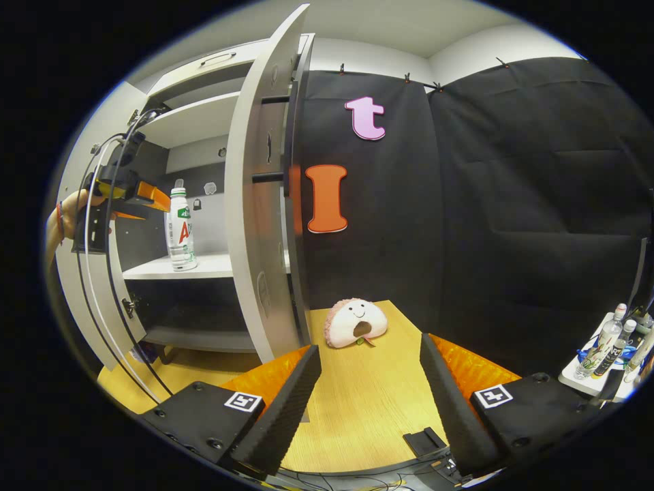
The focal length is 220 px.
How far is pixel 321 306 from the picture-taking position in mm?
973

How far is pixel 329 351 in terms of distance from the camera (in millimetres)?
630

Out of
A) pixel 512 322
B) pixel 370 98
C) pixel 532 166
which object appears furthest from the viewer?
pixel 370 98

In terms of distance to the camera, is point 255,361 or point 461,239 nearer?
point 255,361

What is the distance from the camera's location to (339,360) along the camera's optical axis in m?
0.577

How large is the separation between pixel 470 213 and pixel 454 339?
76.5cm

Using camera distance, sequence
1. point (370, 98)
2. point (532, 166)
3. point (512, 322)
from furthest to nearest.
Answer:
point (370, 98) > point (512, 322) > point (532, 166)

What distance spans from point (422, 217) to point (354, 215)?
33.4 cm

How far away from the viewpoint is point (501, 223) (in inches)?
26.93

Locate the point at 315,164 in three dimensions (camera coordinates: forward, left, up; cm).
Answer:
(89.1, 6.3, 40.0)

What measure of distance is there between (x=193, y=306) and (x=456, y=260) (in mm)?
1169

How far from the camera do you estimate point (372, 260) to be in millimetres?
969

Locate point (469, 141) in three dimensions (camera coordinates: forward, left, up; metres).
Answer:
(0.747, -0.635, 0.567)

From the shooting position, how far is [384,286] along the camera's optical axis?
3.249 ft

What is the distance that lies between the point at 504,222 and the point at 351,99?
38.05 inches

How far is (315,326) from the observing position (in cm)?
80.2

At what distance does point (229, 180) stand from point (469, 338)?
1206 millimetres

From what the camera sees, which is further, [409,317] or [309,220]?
[409,317]

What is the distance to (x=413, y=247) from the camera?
3.198 ft

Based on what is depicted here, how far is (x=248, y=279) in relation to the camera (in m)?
0.176

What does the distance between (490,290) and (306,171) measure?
1.010 meters

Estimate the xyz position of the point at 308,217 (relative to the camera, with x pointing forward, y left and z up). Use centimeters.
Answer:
(91.4, 7.8, 13.5)
